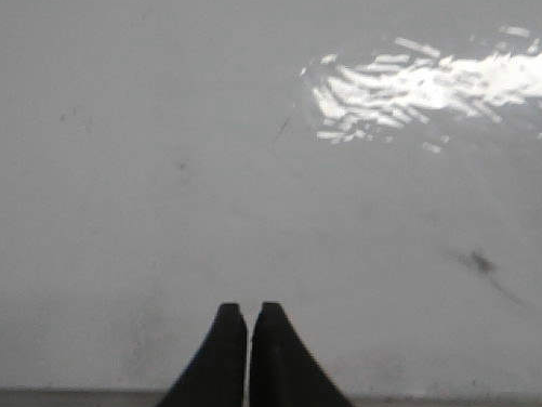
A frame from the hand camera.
How far is the surface at x=358, y=364 to the surface at x=426, y=2?
=> Somewhere around 7.3 in.
Under 20 in from the camera, the surface at x=346, y=289?
=> Yes
The surface at x=286, y=283 or the surface at x=426, y=2: which one is nearer the camera?
=> The surface at x=286, y=283 is closer to the camera.
For this image, determine the depth of the surface at x=530, y=13.
=> The camera is 10.8 in from the surface at x=530, y=13.
The surface at x=379, y=287 is how far from the camera?
=> Looks like 9.5 in.
